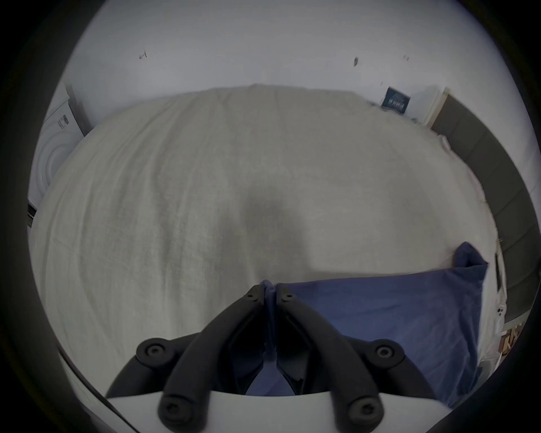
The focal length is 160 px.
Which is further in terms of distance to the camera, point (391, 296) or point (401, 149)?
point (401, 149)

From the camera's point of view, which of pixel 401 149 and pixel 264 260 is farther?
pixel 401 149

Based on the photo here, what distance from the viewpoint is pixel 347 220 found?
0.614 feet

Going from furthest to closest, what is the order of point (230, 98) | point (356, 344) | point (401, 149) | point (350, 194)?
point (230, 98) > point (401, 149) > point (350, 194) > point (356, 344)

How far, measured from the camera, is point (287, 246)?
16.6cm

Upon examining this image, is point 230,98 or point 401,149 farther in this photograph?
point 230,98

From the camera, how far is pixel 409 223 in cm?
19.1

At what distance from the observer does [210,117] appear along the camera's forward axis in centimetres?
30.6

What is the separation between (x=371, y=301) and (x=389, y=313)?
0.112ft

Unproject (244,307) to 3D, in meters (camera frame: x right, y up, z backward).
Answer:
(-0.014, -0.050, -0.078)

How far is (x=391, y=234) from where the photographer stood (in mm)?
180

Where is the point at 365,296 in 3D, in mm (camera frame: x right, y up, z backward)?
(103, -87, -141)

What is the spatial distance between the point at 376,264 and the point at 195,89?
0.903m

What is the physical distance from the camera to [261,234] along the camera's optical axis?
171 mm

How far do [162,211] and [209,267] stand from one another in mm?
101

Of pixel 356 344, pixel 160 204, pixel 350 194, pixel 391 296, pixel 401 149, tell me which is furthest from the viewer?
pixel 401 149

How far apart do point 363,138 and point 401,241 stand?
245 millimetres

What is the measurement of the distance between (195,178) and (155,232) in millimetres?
92

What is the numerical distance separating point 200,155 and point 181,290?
0.200m

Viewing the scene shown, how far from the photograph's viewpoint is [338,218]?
0.188 metres

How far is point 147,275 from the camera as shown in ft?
0.447

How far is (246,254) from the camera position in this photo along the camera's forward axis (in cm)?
15.9

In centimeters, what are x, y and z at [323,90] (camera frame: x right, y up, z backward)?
(22.5, 53.7, -51.7)
